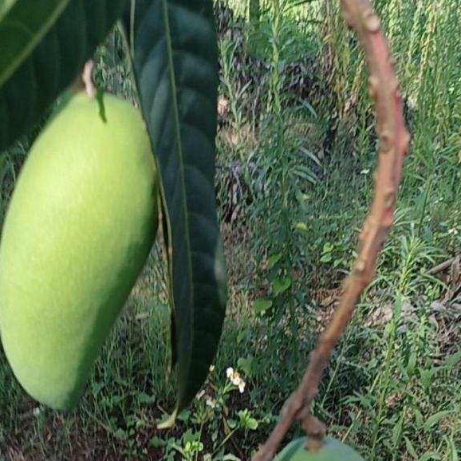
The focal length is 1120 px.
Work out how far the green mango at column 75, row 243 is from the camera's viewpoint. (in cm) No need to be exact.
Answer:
47cm
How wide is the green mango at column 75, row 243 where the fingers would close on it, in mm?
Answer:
62mm
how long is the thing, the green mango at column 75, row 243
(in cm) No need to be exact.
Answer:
13cm
